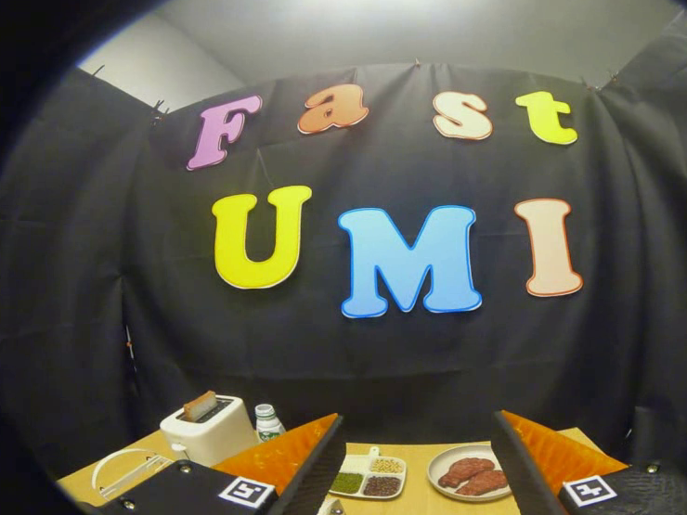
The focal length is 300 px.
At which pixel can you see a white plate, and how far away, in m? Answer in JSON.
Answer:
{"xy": [368, 480], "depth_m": 0.430}

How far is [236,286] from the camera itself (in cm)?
82.6

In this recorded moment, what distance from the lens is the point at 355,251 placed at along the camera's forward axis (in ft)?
2.495

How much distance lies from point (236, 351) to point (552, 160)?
108.5cm

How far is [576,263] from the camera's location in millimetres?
615

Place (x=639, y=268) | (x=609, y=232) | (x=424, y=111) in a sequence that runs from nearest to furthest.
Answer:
1. (x=639, y=268)
2. (x=609, y=232)
3. (x=424, y=111)

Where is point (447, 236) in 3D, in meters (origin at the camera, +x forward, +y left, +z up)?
(0.714, -0.249, 0.064)

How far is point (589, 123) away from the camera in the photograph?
64.3 cm

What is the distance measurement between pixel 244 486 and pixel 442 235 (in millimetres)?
724

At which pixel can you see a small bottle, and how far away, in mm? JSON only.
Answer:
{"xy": [268, 421], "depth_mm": 473}

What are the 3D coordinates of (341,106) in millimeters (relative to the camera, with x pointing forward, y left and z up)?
(847, 42, 542)

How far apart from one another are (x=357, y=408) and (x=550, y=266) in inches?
25.90

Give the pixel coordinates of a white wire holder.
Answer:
(124, 472)

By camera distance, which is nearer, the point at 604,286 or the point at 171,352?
the point at 604,286

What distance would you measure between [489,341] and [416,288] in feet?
0.787

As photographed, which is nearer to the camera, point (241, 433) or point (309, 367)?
point (241, 433)

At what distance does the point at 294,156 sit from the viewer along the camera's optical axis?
851 mm

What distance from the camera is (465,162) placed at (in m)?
0.731

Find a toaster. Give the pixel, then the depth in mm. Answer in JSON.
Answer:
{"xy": [206, 428], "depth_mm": 437}

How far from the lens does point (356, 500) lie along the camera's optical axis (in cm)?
37.4

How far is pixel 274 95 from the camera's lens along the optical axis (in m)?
0.926
